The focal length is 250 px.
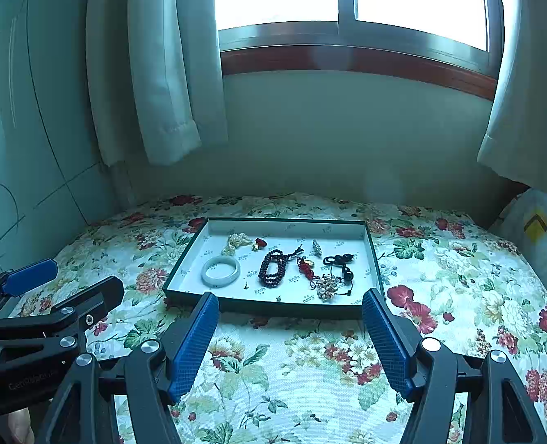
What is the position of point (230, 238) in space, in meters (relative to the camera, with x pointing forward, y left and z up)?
(0.490, 0.085, -0.031)

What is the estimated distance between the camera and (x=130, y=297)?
383mm

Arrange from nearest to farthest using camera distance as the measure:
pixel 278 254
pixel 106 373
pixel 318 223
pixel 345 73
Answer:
pixel 106 373, pixel 278 254, pixel 318 223, pixel 345 73

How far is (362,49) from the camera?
501mm

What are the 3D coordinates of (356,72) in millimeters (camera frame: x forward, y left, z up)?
(539, -204, 388)

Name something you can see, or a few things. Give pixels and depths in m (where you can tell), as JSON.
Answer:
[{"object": "pale jade bangle", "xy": [220, 271]}, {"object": "red knotted charm", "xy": [306, 270], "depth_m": 0.407}, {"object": "floral cushion", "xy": [288, 388], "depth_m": 0.249}, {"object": "black cord bracelet", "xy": [339, 261]}, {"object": "dark red bead bracelet", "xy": [272, 268]}, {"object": "shallow dark-green tray", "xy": [190, 263], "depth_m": 0.444}]

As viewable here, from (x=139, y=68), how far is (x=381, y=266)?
2.131ft

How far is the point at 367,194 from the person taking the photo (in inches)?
27.00

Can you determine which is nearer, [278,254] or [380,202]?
[278,254]

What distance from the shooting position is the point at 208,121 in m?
0.590

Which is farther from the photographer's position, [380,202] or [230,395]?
[380,202]

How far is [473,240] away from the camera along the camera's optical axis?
449mm

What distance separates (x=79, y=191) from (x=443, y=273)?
102.6 cm

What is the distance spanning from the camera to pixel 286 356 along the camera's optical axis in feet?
0.945

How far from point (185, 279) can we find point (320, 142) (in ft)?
1.586

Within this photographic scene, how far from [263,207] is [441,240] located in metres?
0.432

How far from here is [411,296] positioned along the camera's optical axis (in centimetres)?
34.4

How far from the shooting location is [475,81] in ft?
1.471
